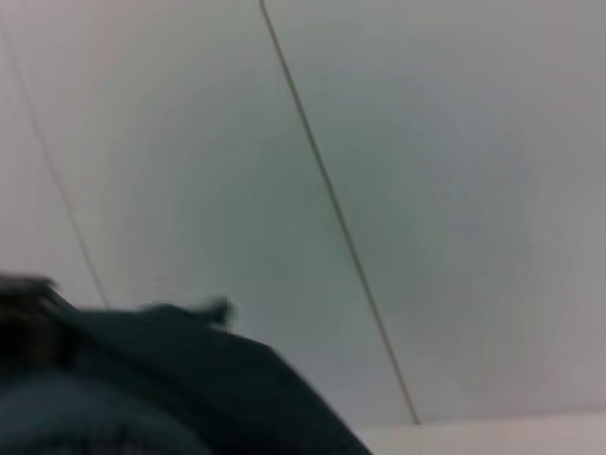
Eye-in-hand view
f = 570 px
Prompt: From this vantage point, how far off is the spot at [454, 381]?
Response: Maybe 480 mm.

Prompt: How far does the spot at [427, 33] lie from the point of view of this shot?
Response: Around 431 mm.

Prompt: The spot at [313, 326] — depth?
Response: Around 544 mm.

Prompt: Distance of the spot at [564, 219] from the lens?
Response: 407 mm or so.

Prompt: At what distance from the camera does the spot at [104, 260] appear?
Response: That's 705 mm.

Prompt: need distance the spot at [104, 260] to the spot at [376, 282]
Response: About 372 mm apart.

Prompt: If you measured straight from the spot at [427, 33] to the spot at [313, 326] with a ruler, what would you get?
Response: About 277 mm apart.

